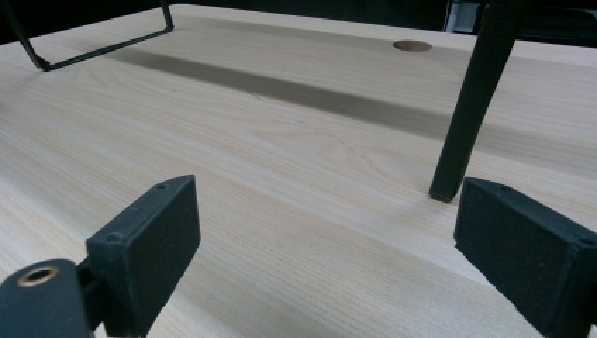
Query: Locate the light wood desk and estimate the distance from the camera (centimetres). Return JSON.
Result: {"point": [282, 162], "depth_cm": 14.0}
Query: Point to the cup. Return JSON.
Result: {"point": null}
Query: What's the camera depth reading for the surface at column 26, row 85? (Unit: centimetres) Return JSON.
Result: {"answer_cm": 22.3}
